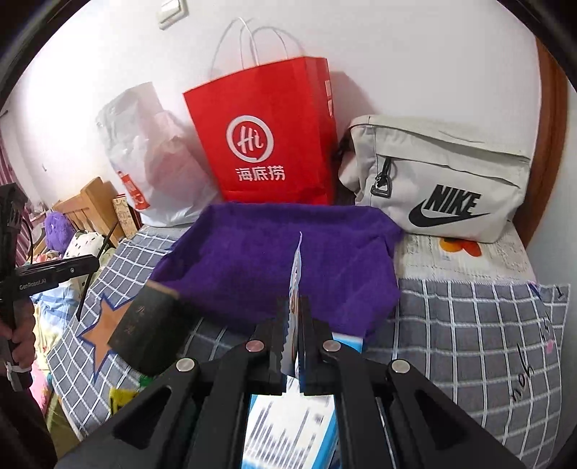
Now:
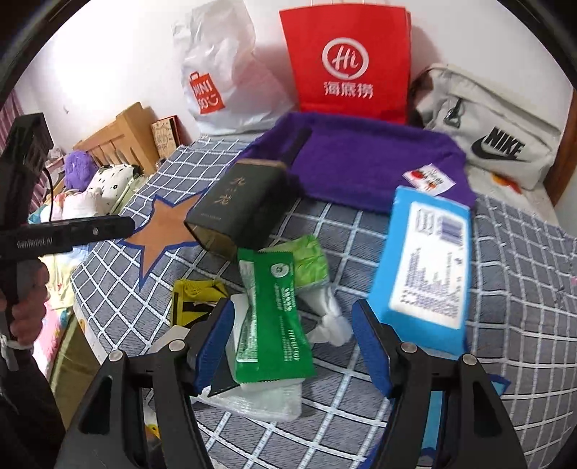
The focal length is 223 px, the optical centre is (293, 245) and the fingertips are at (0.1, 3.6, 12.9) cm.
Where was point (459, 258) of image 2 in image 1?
[320, 415]
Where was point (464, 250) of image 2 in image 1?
[331, 406]
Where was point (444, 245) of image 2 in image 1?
[304, 401]
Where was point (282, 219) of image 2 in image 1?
[187, 339]
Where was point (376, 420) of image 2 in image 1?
out of view
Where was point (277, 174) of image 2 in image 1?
[168, 303]
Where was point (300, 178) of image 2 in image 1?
[201, 296]
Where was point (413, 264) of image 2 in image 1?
[260, 420]
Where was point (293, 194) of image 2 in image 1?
[194, 314]
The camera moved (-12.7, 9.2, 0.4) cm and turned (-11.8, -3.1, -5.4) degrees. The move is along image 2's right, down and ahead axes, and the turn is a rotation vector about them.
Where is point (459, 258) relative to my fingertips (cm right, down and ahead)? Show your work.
Match in image 1: (320, 415)
Lens distortion: too large to triangulate
Depth ≈ 15.4 cm
Right of the camera ≈ 14.5 cm
Down from the camera ≈ 1.1 cm
From the fingertips = (right, down, depth) - fingertips = (14.5, 1.1, 15.4) - (0.1, 3.6, 12.9) = (14.4, -2.5, 2.5) cm
Between the fingers? no
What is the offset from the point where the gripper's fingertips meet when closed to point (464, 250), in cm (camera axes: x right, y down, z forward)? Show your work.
Match in image 1: (331, 406)
Lens distortion: too large to triangulate
Depth ≈ 15.7 cm
Right of the camera ≈ 15.4 cm
Down from the camera ≈ 0.5 cm
From the fingertips = (right, down, depth) - fingertips = (15.4, 0.5, 15.7) - (0.1, 3.6, 12.9) = (15.3, -3.1, 2.8) cm
Between the fingers? no
